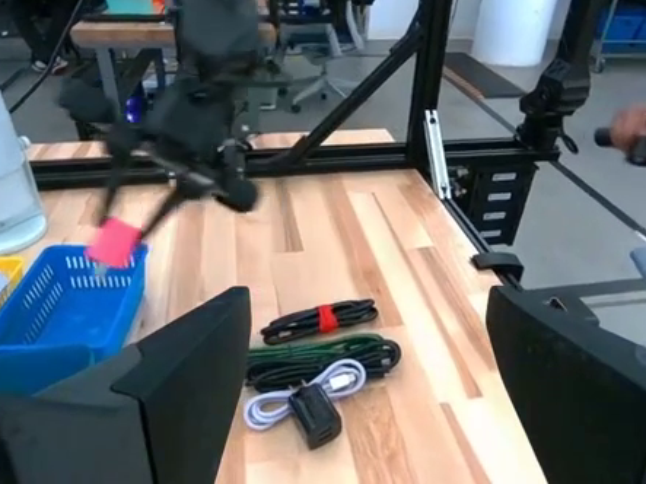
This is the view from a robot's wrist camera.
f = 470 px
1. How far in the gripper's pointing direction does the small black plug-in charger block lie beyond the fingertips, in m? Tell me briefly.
The small black plug-in charger block: 0.213m.
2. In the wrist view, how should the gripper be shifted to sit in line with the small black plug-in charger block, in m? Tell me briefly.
Shift it 0.022m to the left and 0.222m down.
